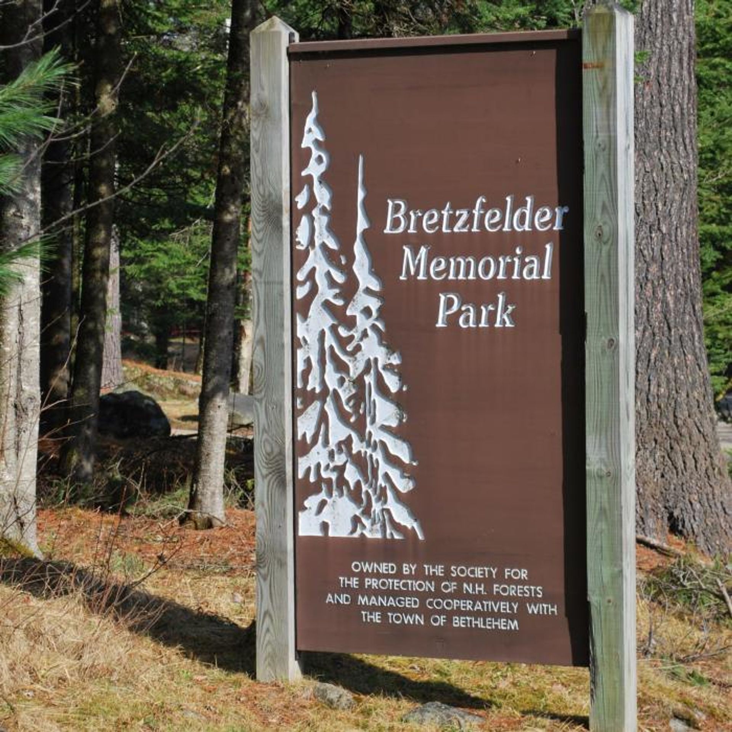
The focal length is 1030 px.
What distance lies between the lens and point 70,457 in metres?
11.5

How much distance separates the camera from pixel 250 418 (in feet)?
63.8

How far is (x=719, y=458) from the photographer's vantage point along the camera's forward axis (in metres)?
9.34

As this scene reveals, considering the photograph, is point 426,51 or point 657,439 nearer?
point 426,51

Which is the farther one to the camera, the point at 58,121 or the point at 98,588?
the point at 98,588

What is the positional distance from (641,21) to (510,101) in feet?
17.9

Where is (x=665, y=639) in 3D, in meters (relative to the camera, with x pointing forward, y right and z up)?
(6.55, 1.91, -1.74)

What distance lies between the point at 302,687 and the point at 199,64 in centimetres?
915

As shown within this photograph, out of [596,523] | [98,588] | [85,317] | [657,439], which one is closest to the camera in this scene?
[596,523]

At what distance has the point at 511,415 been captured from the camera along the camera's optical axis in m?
4.79

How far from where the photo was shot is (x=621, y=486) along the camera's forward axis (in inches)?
184

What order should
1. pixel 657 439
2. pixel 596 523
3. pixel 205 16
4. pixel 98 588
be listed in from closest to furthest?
pixel 596 523 < pixel 98 588 < pixel 657 439 < pixel 205 16

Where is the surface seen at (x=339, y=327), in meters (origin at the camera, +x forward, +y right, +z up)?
(5.03, -0.13, 0.19)

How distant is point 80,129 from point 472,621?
950 centimetres

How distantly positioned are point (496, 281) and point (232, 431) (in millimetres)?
11844

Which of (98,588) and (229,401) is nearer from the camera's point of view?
(98,588)

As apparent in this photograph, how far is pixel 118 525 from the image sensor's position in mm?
6070

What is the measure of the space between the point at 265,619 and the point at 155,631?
3.37 feet

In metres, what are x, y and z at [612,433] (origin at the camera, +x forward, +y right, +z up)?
(4.68, 1.12, -0.31)

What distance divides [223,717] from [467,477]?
158 centimetres

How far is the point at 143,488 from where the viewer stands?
11.2 m

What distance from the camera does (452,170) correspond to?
4812 mm

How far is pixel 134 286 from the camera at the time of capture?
36.7m
